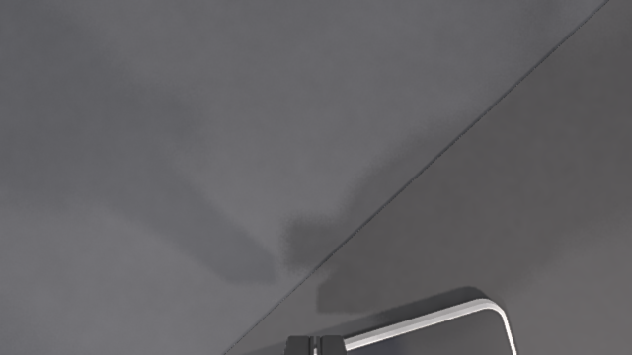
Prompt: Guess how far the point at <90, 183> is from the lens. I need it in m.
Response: 0.182 m

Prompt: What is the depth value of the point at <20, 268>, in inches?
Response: 7.3 in

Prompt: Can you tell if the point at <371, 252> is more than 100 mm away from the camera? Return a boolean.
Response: true

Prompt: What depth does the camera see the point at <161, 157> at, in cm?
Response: 18.1 cm

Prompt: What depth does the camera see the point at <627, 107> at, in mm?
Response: 178 mm

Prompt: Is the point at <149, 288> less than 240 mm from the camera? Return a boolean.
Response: true

